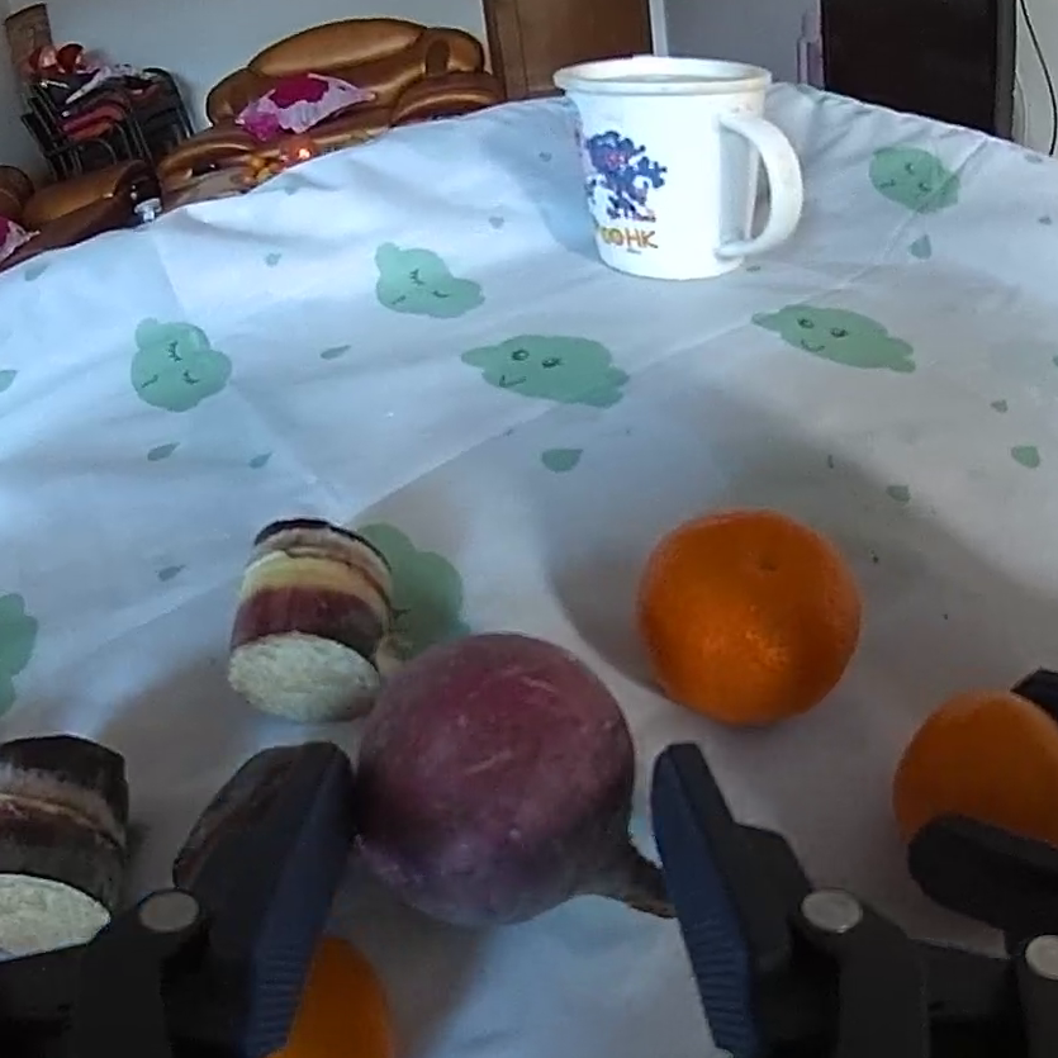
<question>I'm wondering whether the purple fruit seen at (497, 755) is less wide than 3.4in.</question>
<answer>yes</answer>
